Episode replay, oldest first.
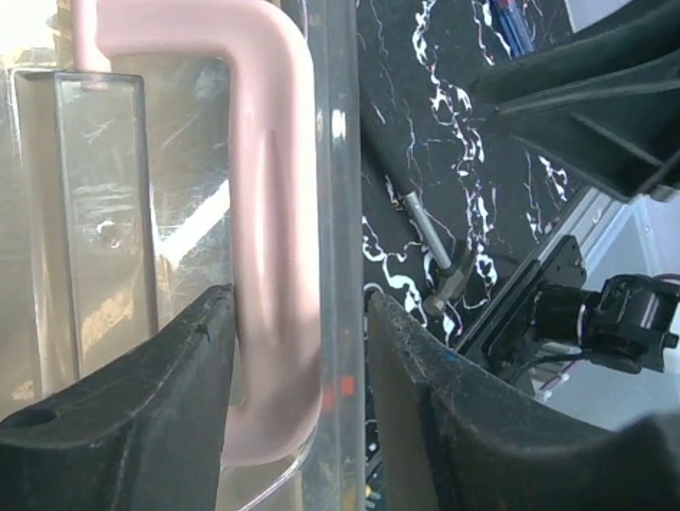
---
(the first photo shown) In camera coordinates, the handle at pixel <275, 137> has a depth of 5 inches.
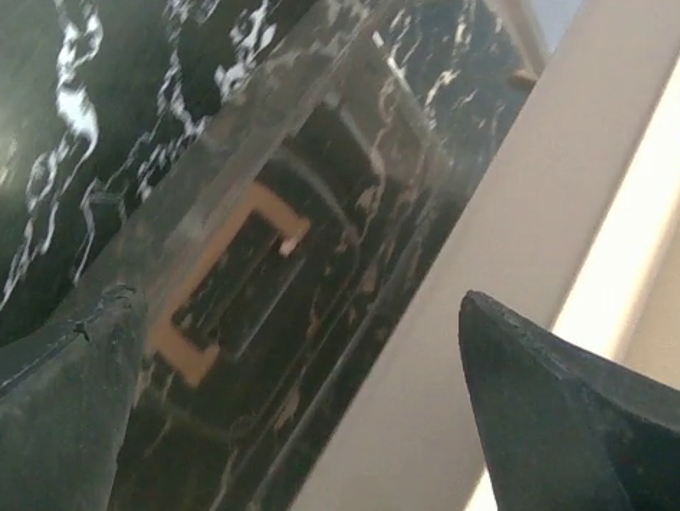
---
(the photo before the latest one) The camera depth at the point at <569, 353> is 27 inches.
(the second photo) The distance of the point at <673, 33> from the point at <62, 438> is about 9 inches.
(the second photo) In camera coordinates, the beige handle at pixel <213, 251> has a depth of 14 inches.
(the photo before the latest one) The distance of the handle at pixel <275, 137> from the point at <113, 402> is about 3 inches.
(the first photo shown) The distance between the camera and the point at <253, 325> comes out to 5 inches.
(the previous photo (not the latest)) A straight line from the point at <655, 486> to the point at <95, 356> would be 5 inches long.
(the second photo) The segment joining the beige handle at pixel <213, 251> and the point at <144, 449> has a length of 5 inches.
